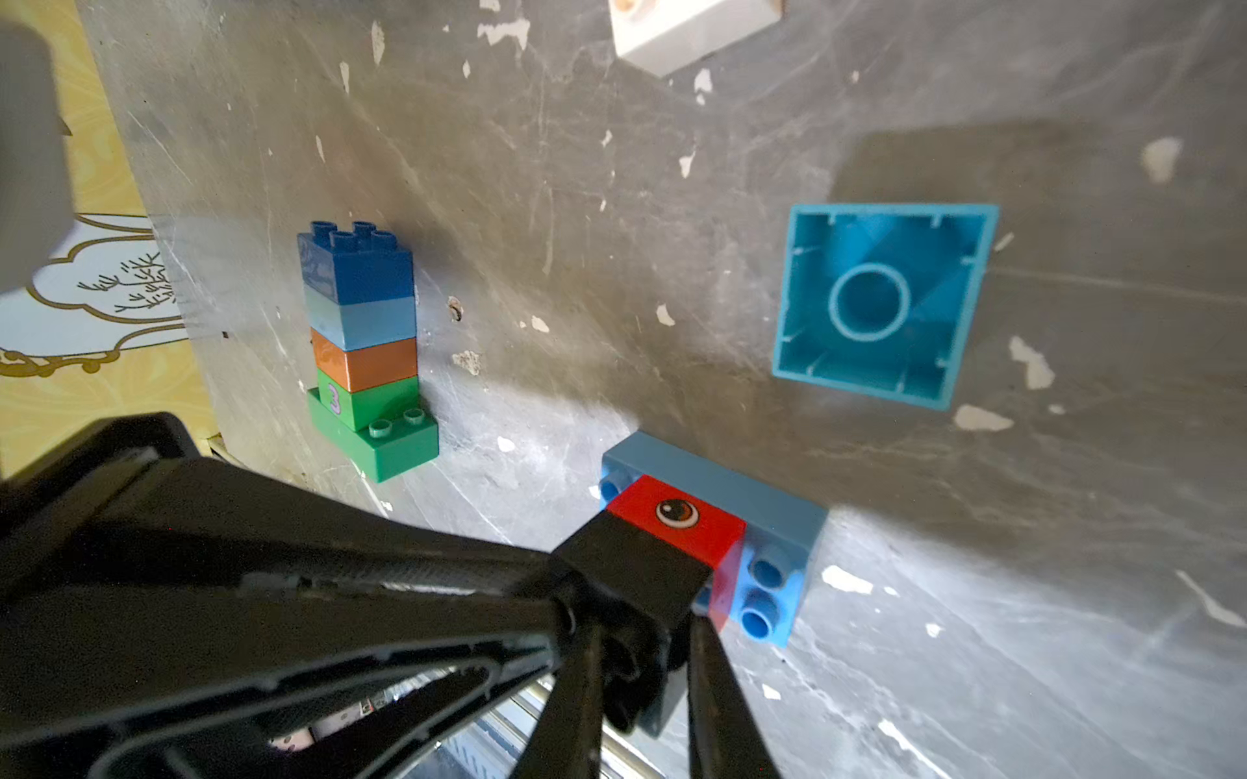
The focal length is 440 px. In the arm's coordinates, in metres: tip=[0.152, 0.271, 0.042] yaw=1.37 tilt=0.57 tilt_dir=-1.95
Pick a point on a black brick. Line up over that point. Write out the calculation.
Black brick: at (635, 574)
Going straight down, the gripper lands at: (640, 641)
Offset right in the picture ≈ 0.000 m
Offset up in the picture ≈ 0.016 m
Picture right, in the arm's axes = (cos(yaw), sin(yaw)) = (cos(1.37), sin(1.37)) = (0.199, 0.980)
Picture up, in the arm's axes = (-sin(yaw), cos(yaw)) = (-0.980, 0.199)
Move = offset right * picture right + offset up * picture up = 0.000 * (0.199, 0.980) + 0.016 * (-0.980, 0.199) = (-0.016, 0.003) m
Target = tip + move = (0.152, 0.271) + (-0.016, 0.003) = (0.136, 0.274) m
Length of the move = sqrt((-0.016)^2 + 0.003^2) = 0.016 m
Lined up to begin with (within 0.02 m)? 0.016 < 0.02, so yes
